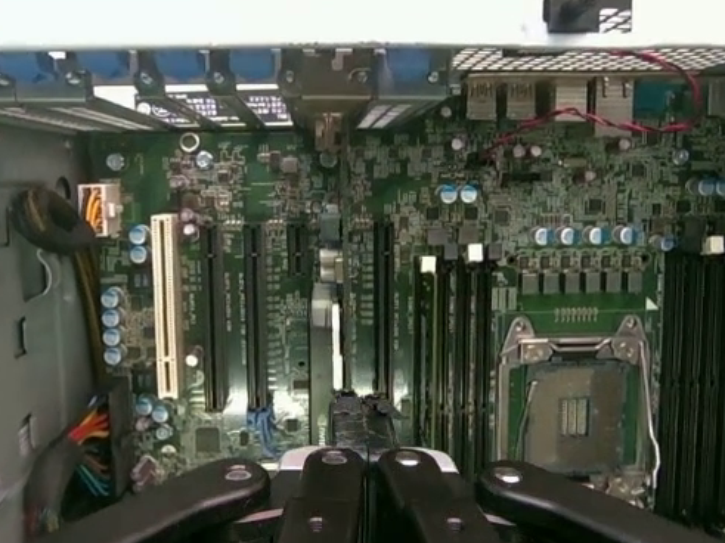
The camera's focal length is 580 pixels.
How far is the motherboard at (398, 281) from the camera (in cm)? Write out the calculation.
Physical size: about 30.1 cm
Opposite edges: (101, 264), (720, 300)
Apparent size = sqrt((720 - 101)^2 + (300 - 264)^2) = 620 px
Depth = focal length * physical size / apparent size = 580 * 30.1 / 620 = 28.2 cm
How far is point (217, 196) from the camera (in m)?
0.276
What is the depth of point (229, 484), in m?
0.097
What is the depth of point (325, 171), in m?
0.276
